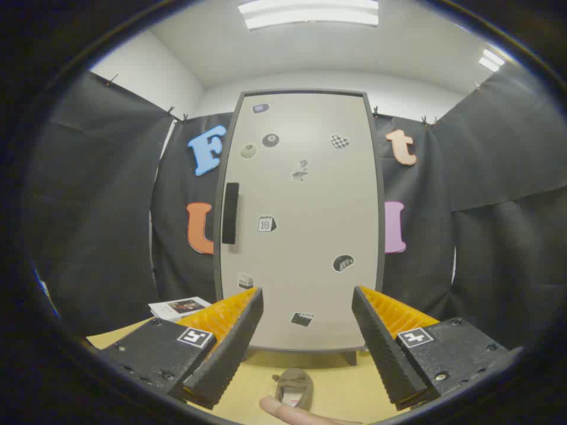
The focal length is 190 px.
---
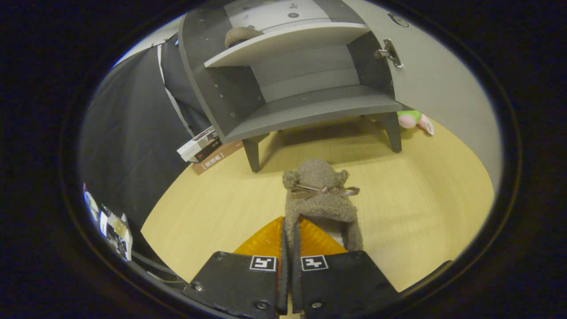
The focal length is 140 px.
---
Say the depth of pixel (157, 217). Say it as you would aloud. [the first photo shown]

Ninety-seven centimetres

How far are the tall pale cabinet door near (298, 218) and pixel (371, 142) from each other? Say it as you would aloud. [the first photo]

Twenty-nine centimetres

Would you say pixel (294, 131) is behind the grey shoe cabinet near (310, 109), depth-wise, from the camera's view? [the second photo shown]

Yes

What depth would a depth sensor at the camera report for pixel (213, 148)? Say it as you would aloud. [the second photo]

Fifty centimetres

